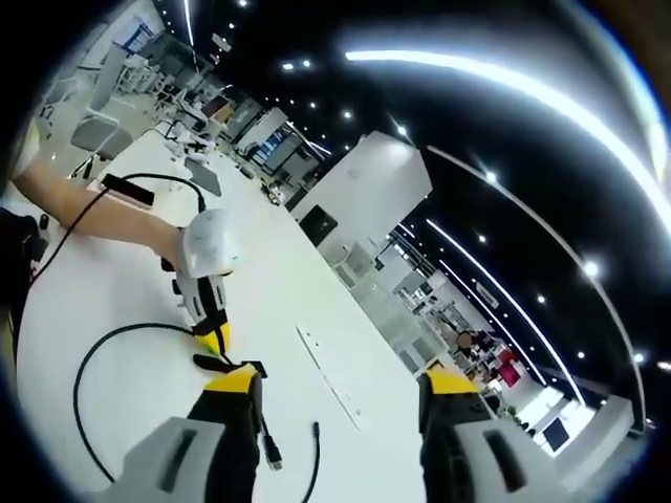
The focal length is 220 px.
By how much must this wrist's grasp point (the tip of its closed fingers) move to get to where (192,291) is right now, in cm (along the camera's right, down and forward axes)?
(-20.0, -2.2, 11.3)

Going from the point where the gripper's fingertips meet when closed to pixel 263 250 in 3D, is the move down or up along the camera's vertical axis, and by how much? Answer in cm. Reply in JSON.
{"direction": "up", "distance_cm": 10.9}

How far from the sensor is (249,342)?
0.374 metres

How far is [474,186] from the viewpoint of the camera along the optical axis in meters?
2.906

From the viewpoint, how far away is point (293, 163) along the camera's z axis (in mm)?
4443

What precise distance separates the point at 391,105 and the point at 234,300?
11.753ft

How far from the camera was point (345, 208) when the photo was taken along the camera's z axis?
3.181 m

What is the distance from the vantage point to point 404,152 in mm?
2927

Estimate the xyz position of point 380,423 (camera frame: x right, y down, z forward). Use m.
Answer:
(0.106, 0.394, 0.443)

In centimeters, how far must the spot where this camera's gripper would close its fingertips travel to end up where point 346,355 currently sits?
53.2

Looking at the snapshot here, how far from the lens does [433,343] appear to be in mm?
2011

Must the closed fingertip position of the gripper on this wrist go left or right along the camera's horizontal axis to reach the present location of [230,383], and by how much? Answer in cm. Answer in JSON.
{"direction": "left", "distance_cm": 6.1}

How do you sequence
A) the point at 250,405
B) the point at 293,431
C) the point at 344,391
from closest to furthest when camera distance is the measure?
the point at 250,405 < the point at 293,431 < the point at 344,391

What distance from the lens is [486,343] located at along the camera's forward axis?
3.710m

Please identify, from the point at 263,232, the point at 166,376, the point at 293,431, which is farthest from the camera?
the point at 263,232

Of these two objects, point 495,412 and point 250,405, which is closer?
point 250,405

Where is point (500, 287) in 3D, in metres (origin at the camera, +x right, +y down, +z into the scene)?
(3.519, 0.462, 3.820)

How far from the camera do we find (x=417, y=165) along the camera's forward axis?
3.009 m

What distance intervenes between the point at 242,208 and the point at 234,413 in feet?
3.250

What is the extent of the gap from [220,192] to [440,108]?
2.847 metres

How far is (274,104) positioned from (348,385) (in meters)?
6.401

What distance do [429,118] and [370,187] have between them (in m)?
1.396

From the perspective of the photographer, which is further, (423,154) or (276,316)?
(423,154)

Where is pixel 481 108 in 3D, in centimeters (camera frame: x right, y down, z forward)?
(164.4, -180.6, 162.3)

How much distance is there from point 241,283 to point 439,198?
4376 millimetres

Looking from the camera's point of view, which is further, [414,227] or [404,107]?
[414,227]

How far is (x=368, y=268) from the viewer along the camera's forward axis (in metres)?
2.639
